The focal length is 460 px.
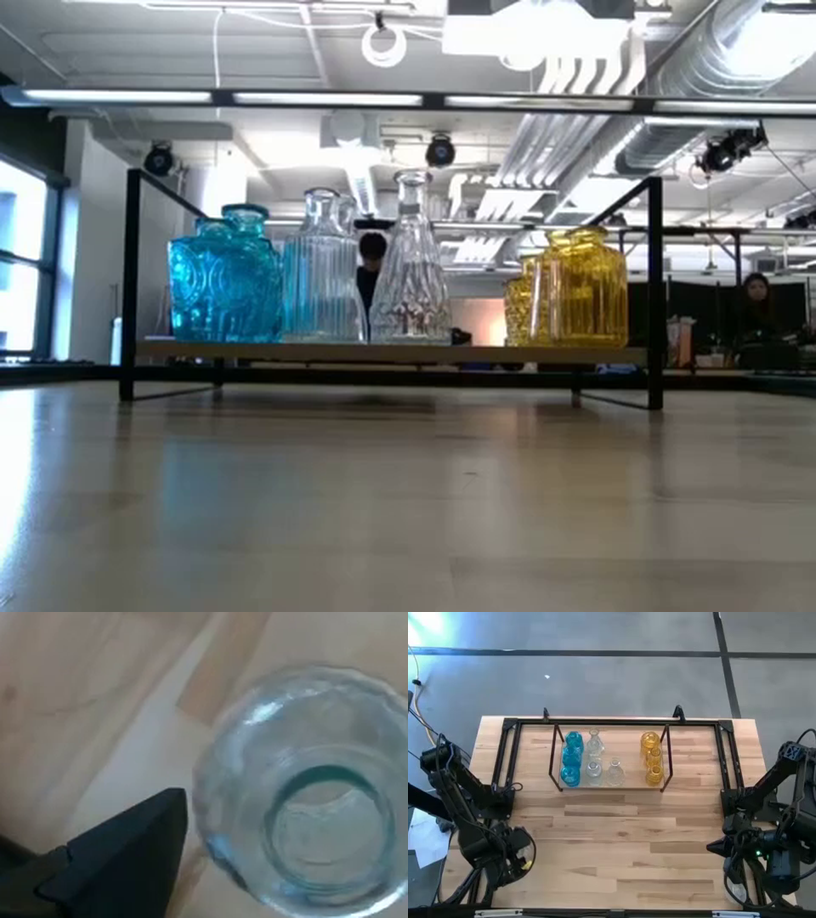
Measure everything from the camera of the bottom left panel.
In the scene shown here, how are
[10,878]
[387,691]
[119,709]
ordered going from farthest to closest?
1. [119,709]
2. [387,691]
3. [10,878]

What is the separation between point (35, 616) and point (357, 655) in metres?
0.122

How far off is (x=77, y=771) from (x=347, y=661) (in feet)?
0.378

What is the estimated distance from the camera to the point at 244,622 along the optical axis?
0.168 meters

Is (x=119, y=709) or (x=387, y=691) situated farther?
(x=119, y=709)

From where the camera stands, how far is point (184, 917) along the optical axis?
204 millimetres

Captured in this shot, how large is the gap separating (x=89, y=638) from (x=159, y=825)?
113mm

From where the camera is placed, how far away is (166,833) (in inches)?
3.81

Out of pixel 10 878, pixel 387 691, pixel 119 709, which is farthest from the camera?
pixel 119 709

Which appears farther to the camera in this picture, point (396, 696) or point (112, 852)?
point (396, 696)

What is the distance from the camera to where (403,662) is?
0.527 ft

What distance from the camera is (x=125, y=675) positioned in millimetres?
182

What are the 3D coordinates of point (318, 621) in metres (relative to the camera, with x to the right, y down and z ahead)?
(0.042, -0.053, 0.163)

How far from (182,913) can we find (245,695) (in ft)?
0.316

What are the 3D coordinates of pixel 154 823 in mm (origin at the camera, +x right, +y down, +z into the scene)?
(-9, 11, 89)

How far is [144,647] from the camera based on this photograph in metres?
0.178

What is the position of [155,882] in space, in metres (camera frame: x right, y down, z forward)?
(-0.009, 0.022, 0.092)

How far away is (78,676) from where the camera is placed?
0.609 feet

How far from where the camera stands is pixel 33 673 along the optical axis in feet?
0.619

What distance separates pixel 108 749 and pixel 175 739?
2.7 cm

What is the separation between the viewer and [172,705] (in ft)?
0.596

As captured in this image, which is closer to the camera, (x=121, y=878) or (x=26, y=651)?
(x=121, y=878)

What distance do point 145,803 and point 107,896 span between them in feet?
0.092
